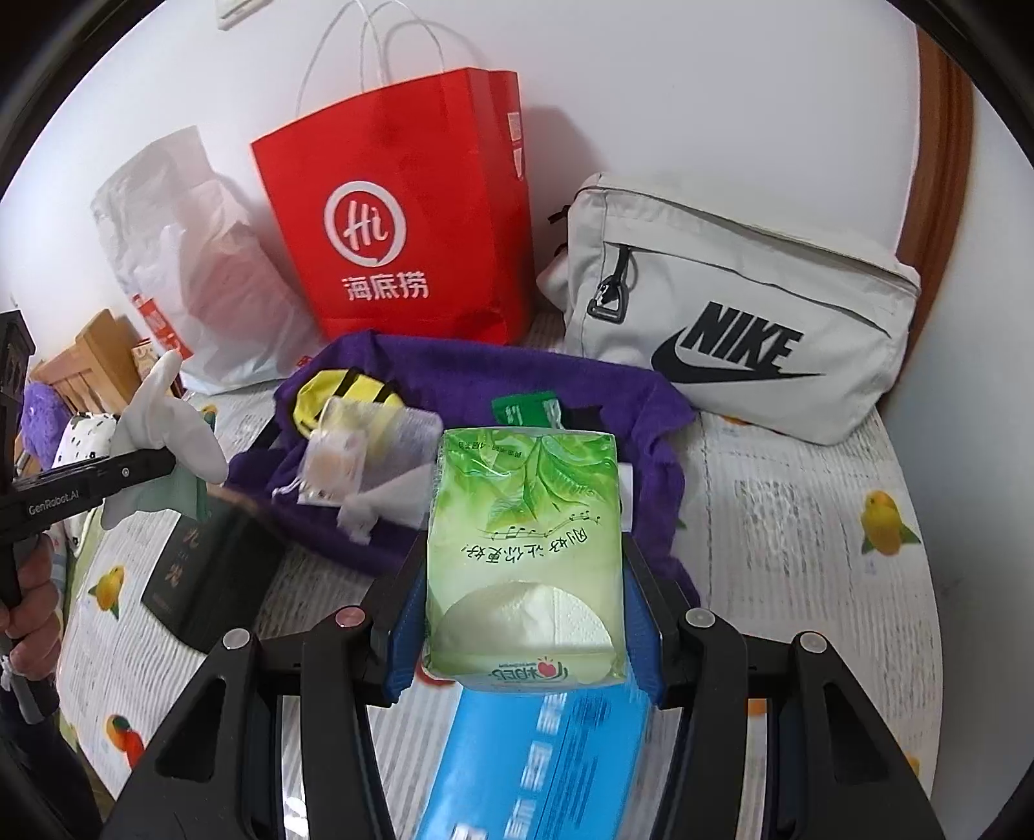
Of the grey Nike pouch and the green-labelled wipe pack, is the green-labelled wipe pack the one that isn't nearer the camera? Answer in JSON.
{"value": "no"}
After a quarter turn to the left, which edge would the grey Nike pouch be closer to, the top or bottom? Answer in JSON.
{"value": "top"}
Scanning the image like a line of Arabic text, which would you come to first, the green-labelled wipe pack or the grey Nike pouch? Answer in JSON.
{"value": "the grey Nike pouch"}
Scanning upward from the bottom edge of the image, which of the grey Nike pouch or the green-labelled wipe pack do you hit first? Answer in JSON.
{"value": "the green-labelled wipe pack"}
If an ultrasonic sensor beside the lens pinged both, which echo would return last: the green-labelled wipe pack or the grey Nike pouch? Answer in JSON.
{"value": "the grey Nike pouch"}
